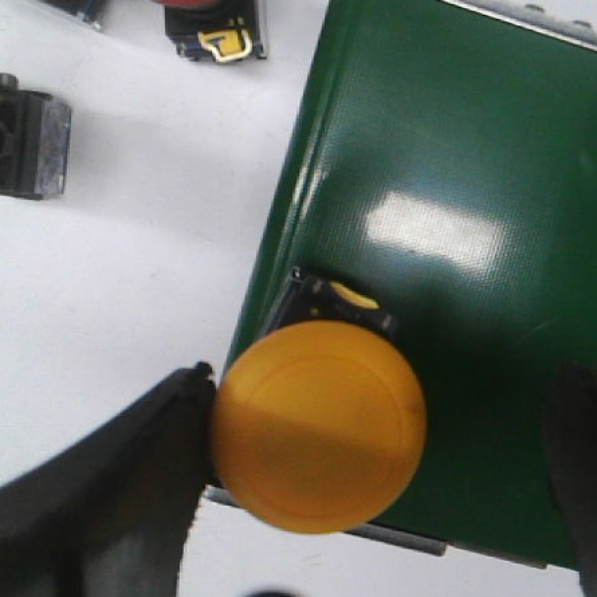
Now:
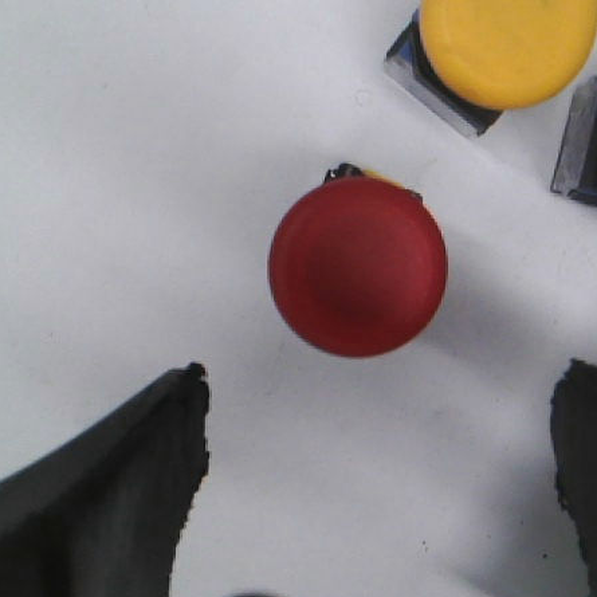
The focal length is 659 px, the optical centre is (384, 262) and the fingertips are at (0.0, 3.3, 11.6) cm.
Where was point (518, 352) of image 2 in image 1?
[207, 207]
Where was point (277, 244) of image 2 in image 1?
out of view
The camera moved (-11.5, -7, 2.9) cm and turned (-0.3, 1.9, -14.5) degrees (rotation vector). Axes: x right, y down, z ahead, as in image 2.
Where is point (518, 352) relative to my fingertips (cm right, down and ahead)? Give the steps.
Match in image 1: (207, 207)
Lens distortion: small
Corrected for the turn = (207, 207) rotated by (0.3, -1.9, 14.5) degrees = (204, 157)
Shift in x = 204 - 518 = -314 px
Pixels from centre = 204 - 384 = -180 px
Depth = (focal length * move right - pixels from centre * move ahead) / shift = (659 * (-11.5) - (-180) * 2.9) / (-314) = (-7578.5 - (-522)) / (-314) = -7056.5 / (-314) = 22.5 cm
Right of the camera = (x - centre x) * depth / focal length = (518 - 384) * 22.5 / 659 = 4.6 cm
Down from the camera = (y - centre y) * depth / focal length = (352 - 262) * 22.5 / 659 = 3.1 cm
From the fingertips = (right, down, depth) - fingertips = (4.6, 3.1, 22.5) - (0.0, 3.3, 11.6) = (4.6, -0.2, 10.9) cm
Between the fingers? no
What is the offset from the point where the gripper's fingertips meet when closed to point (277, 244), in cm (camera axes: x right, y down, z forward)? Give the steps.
Match in image 1: out of view, so can't triangulate
Estimated depth ~ 13.9 cm
Right of the camera = (x - centre x) * depth / focal length = (277 - 384) * 13.9 / 659 = -2.3 cm
Down from the camera = (y - centre y) * depth / focal length = (244 - 262) * 13.9 / 659 = -0.4 cm
From the fingertips = (right, down, depth) - fingertips = (-2.3, -0.4, 13.9) - (0.0, 3.3, 11.6) = (-2.3, -3.7, 2.3) cm
Between the fingers? no
